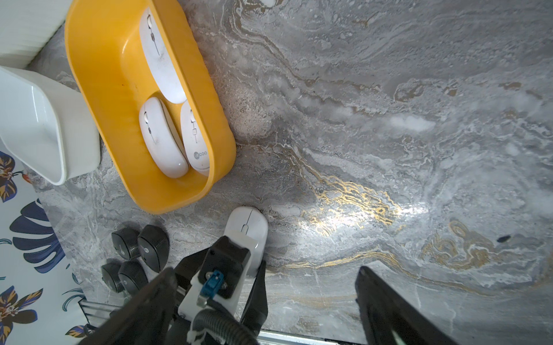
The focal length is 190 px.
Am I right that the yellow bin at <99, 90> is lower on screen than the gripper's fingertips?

no

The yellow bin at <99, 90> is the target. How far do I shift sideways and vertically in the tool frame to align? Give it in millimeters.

left 238 mm, then up 60 mm

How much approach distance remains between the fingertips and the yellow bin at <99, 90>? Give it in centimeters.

22.1 cm

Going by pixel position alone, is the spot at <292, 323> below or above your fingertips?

below

